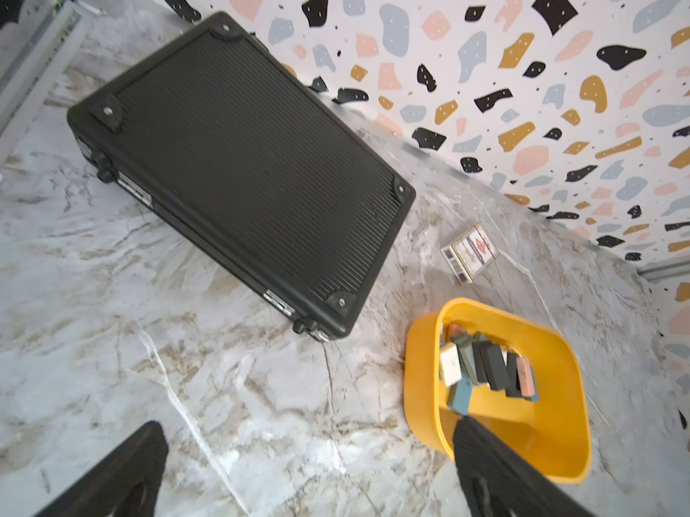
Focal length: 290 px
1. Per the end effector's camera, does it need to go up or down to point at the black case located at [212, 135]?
Up in the wrist-cam view.
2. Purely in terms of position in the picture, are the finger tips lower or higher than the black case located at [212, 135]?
In the picture, the finger tips appear lower than the black case located at [212, 135].
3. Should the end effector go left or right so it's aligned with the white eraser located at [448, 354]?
Right, judging by the image.
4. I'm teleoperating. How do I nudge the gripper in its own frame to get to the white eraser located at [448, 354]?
Move 0.161 m to the right, 0.149 m down and 0.199 m forward.
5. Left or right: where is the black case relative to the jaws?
Easy: left.
